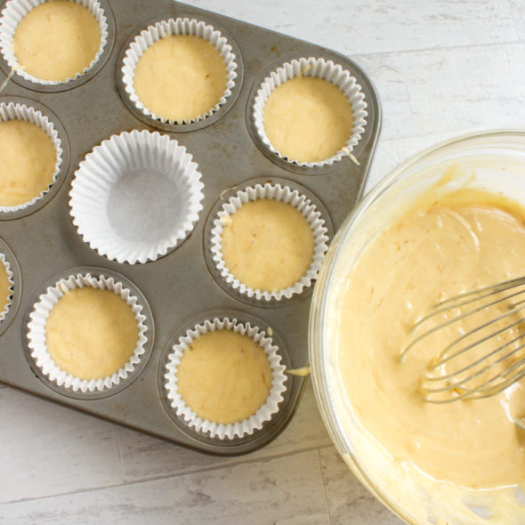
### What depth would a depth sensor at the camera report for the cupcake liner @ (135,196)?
0.499 m.

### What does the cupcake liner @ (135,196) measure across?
0.073 m.

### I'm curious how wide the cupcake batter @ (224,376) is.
0.051 m.

